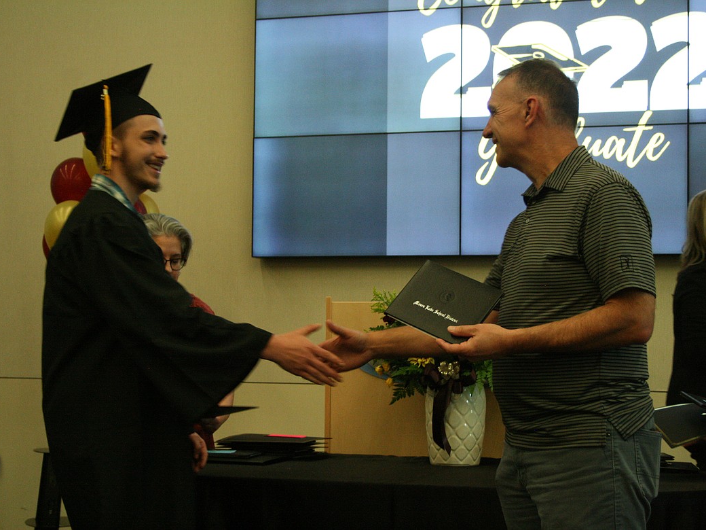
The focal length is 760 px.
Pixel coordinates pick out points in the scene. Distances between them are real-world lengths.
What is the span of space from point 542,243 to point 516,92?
39 centimetres

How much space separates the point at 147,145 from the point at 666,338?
2.95 m

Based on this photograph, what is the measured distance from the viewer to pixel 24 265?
14.7 ft

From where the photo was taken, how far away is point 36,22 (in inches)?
178

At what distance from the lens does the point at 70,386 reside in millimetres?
1622

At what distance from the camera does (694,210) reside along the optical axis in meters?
2.59

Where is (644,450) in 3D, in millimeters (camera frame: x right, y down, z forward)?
(575, 365, 1493)

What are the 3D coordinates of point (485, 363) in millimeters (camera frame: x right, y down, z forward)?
(383, 286, 2202)

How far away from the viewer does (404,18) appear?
4.05m

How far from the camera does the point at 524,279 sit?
5.25 feet

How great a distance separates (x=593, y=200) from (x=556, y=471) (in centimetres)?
54

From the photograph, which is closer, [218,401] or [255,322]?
[218,401]

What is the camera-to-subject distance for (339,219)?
4064mm

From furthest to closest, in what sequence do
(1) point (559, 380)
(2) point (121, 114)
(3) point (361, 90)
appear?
(3) point (361, 90), (2) point (121, 114), (1) point (559, 380)

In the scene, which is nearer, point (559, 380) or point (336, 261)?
point (559, 380)

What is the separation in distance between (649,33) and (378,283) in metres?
1.87

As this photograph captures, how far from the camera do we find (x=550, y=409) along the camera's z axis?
59.7 inches

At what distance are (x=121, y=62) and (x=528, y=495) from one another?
3.72 metres

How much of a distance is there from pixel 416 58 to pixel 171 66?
1.42 metres

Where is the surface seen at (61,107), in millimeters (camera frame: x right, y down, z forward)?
(-1708, -925, 4496)

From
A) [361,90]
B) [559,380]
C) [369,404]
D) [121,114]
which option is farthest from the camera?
[361,90]

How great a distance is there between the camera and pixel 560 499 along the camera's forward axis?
57.7 inches
